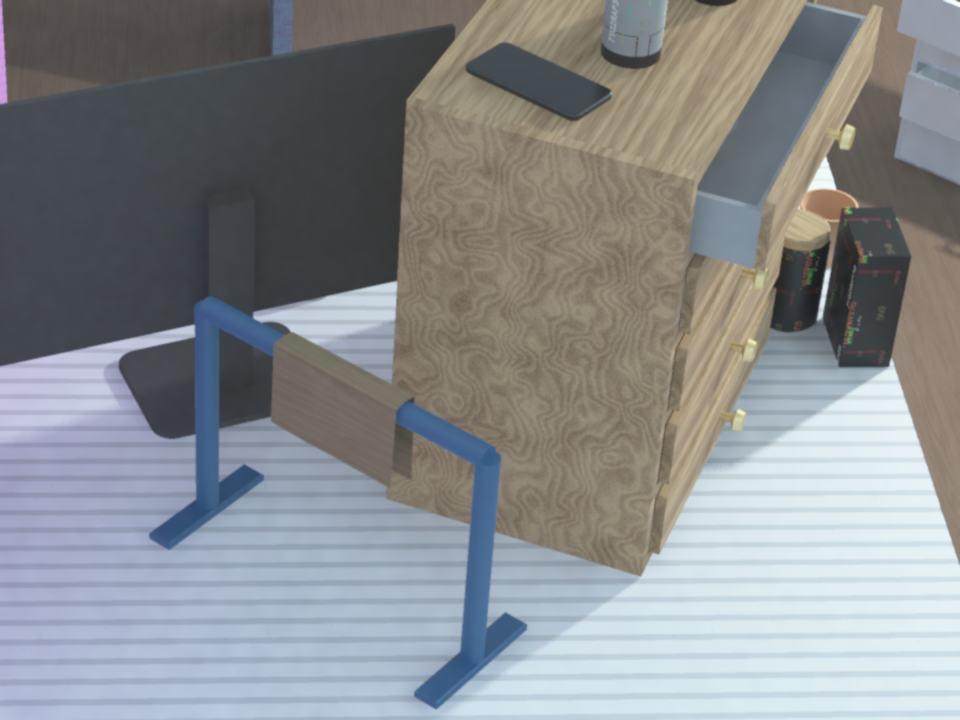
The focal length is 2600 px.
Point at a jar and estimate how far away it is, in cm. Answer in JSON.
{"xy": [801, 273], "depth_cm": 323.0}
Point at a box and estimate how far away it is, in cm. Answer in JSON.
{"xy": [866, 286], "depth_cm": 316.6}
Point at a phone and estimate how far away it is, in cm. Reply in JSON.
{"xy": [539, 81], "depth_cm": 270.3}
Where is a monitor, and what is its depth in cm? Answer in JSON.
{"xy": [203, 208], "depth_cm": 296.2}
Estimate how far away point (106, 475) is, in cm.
299.4
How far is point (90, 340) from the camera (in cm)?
301.6
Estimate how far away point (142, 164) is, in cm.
290.0
